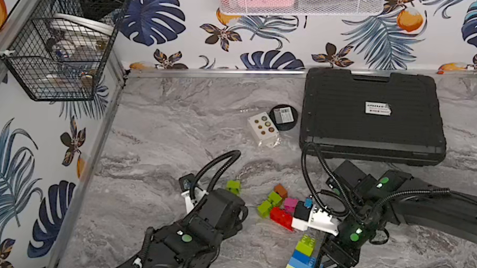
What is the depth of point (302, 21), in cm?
113.9
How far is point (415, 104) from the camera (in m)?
1.06
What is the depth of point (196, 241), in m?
0.62
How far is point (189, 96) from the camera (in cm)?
118.7
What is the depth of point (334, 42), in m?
1.20
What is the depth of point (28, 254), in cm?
84.4
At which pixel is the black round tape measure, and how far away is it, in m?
(284, 116), 1.113 m
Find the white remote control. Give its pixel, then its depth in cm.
(262, 126), 106.9 cm
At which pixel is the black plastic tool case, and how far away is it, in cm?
(392, 116), 105.2 cm
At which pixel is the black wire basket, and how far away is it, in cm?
(57, 45), 85.0 cm
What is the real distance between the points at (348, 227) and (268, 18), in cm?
65.7
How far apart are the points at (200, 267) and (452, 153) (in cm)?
73.2
